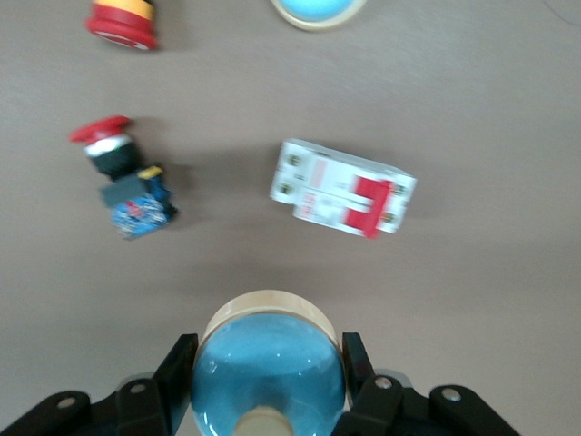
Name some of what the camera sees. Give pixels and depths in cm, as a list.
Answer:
- blue bell (268, 362): 11.9 cm

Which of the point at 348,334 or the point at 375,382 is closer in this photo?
the point at 375,382

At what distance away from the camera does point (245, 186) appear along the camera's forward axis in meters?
0.253

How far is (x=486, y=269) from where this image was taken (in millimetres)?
260

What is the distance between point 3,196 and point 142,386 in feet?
0.800

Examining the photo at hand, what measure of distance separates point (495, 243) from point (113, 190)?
0.269 meters

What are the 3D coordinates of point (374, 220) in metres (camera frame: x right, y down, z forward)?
(0.042, 0.000, 0.182)

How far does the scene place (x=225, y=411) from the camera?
11.8 cm

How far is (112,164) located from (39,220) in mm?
97

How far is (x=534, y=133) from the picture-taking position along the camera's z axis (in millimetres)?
229

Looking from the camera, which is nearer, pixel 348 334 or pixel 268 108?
pixel 348 334

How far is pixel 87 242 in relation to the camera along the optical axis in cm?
27.4

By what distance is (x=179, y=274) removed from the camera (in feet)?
0.913

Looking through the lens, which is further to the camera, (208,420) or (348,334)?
(348,334)

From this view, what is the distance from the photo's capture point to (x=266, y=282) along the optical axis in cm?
27.4

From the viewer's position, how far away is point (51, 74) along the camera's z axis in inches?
9.35

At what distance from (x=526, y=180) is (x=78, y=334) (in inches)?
14.69

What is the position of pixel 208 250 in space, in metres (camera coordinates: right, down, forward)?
(-0.065, 0.024, 0.270)
